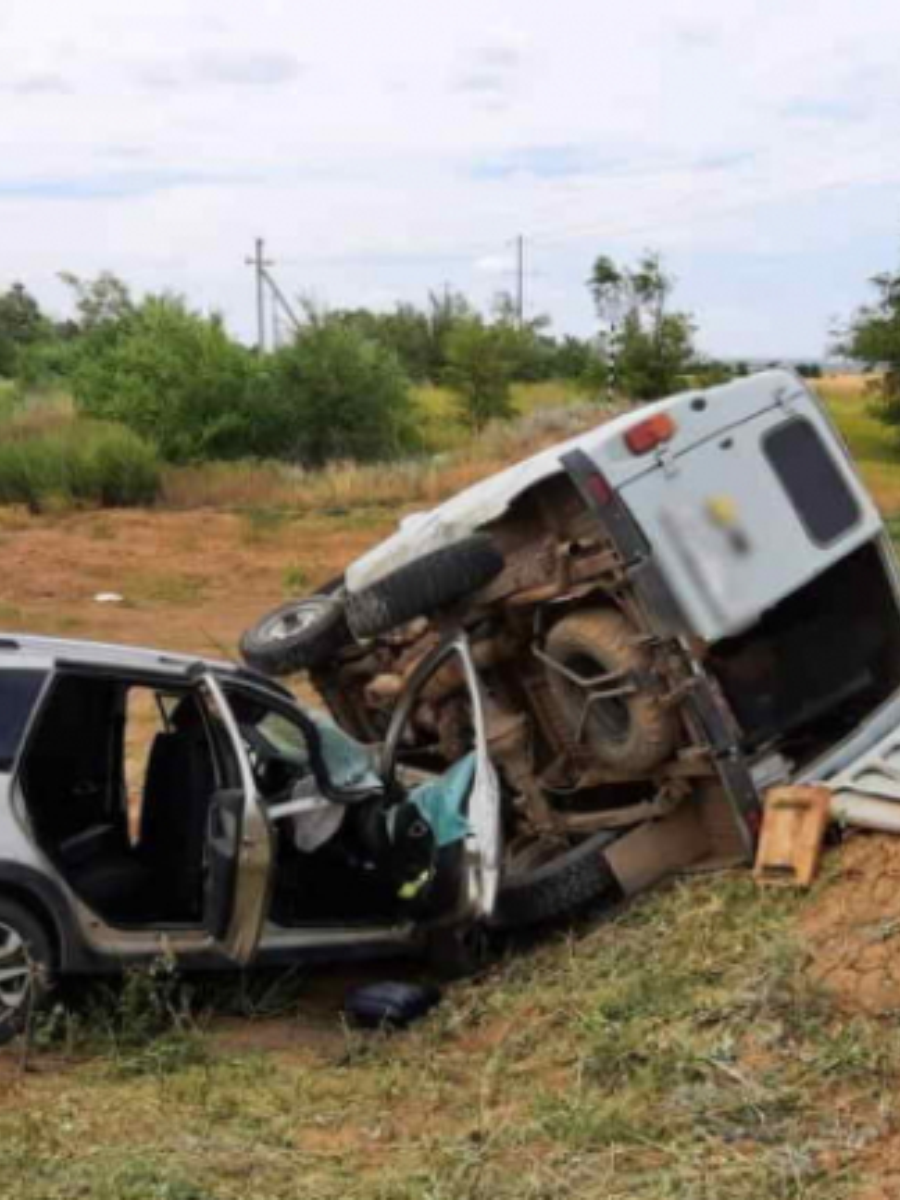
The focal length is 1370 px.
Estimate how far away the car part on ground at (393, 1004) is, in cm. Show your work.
Edge pixels: (345, 1000), (441, 1000)
Actual size ≈ 36.4 cm
Size in the image = 441 − 345 = 96 px
Distance from the camera = focal length × actual size ÷ size in the image = 1370 × 36.4 ÷ 96 = 519.5 cm
